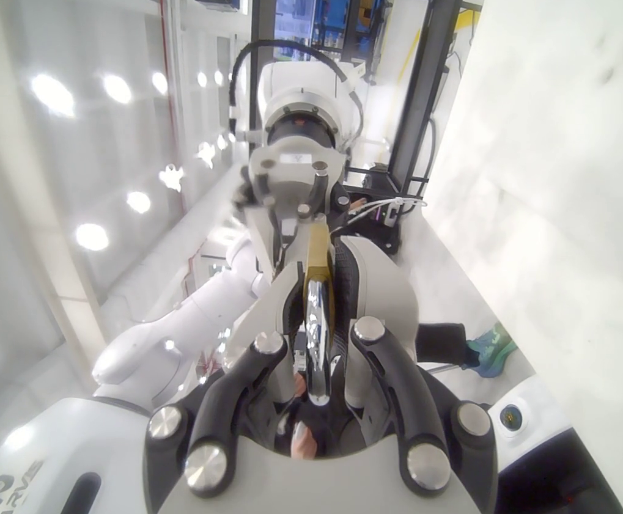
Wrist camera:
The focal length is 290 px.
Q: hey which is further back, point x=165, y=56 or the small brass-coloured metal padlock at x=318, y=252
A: Point x=165, y=56
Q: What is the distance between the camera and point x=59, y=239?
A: About 2.83 metres
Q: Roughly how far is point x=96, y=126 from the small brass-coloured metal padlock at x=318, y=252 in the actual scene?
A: About 4.59 metres
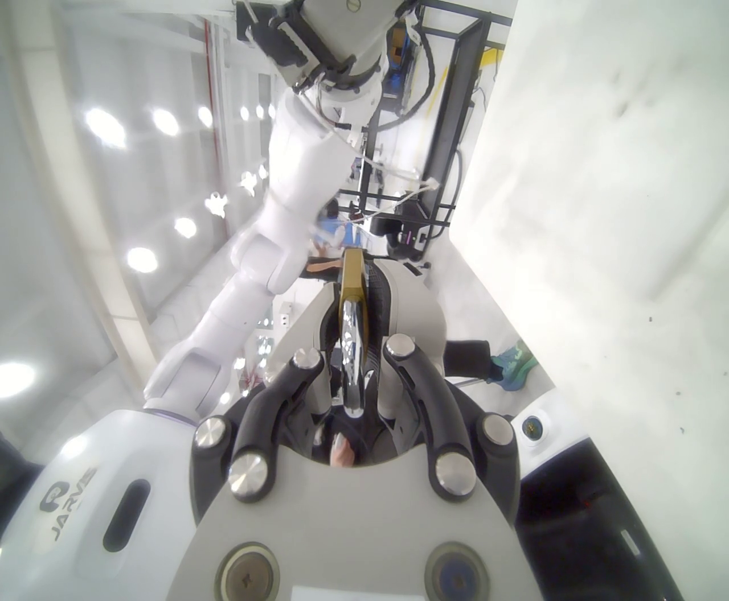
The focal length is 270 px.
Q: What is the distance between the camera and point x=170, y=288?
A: About 4.08 metres
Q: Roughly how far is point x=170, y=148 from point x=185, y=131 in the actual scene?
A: About 0.42 metres
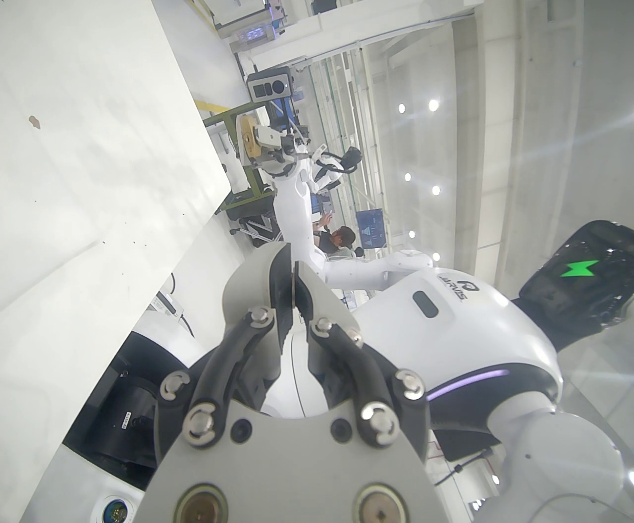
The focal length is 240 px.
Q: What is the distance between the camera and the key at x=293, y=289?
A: About 0.12 metres
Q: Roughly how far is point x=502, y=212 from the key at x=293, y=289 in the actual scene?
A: About 5.03 metres
